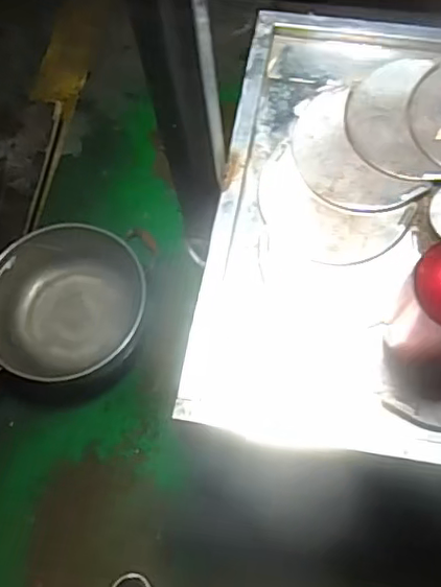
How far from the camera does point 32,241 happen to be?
51.12 inches

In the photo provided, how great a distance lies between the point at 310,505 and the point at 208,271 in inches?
31.52

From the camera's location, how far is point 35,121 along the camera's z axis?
148.7cm

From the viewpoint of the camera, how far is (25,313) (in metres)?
1.296

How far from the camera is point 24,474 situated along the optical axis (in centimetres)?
130.2

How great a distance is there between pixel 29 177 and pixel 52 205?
127mm

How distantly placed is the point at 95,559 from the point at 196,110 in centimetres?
96.6

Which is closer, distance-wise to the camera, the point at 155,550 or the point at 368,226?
the point at 368,226

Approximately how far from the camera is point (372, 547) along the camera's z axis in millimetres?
1275

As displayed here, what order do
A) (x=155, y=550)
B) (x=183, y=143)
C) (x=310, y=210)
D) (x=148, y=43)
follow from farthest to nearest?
(x=155, y=550), (x=310, y=210), (x=183, y=143), (x=148, y=43)

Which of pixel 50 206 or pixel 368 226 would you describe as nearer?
pixel 368 226

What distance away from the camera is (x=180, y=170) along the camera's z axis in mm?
686

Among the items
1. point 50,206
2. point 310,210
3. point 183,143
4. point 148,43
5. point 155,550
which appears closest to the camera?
point 148,43

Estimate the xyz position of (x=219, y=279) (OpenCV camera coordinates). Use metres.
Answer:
(0.000, -0.016, 0.689)

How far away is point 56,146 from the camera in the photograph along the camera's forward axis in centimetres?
159.1

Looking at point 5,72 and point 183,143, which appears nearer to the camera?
point 183,143

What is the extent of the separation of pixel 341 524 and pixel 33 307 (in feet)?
2.561

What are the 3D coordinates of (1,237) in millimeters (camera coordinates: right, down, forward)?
(-492, -126, 1419)

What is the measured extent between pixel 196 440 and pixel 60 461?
289 millimetres

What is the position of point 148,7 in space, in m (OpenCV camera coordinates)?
(-0.056, -0.225, 0.496)

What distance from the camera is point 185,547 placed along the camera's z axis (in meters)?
1.272

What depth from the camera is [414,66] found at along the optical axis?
0.785 meters

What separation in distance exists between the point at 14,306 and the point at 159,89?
0.817 meters
